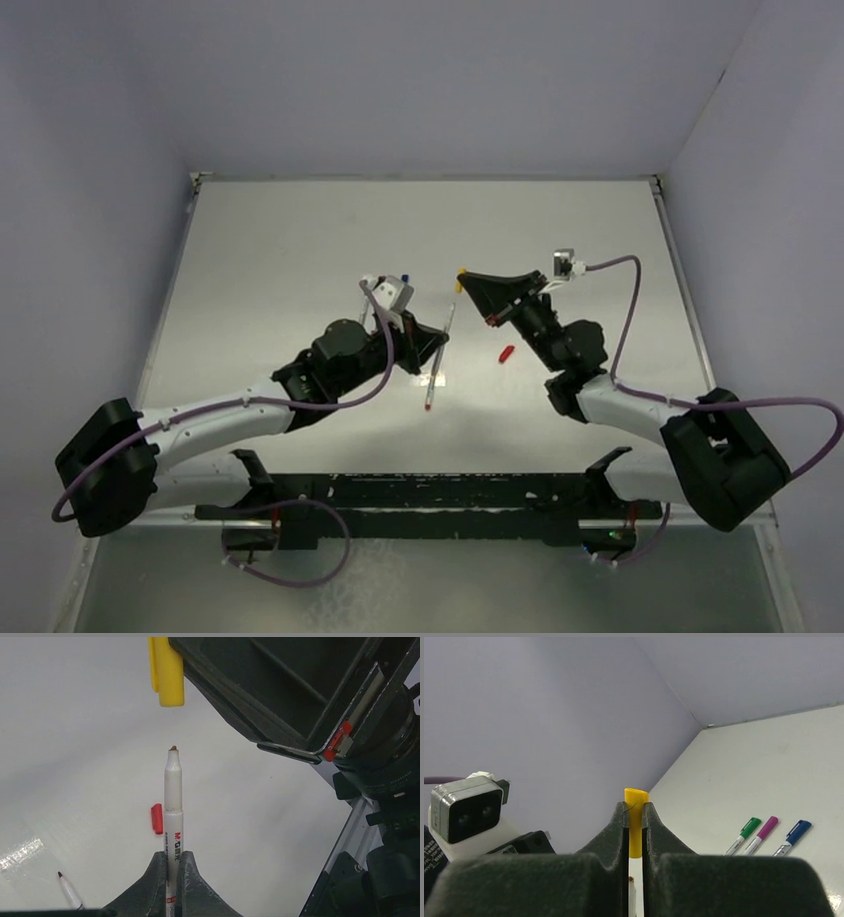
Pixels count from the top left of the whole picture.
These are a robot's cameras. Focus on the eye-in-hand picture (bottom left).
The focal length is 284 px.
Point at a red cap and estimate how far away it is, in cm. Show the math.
Pixel: (156, 818)
Edge pixels: (156, 803), (158, 834)
Size in pixels = sqrt((158 - 156)**2 + (834 - 803)**2) = 31 px
Real size ~ 4.3 cm
Distance = focal length * real size / size in pixels = 284 * 4.3 / 31 = 39.4 cm
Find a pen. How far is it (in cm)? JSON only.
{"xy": [171, 808], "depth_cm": 12.8}
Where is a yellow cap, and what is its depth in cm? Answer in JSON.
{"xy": [166, 669], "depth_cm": 11.5}
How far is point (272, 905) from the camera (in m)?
0.392
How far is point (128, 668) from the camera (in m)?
0.516
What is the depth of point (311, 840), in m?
0.498
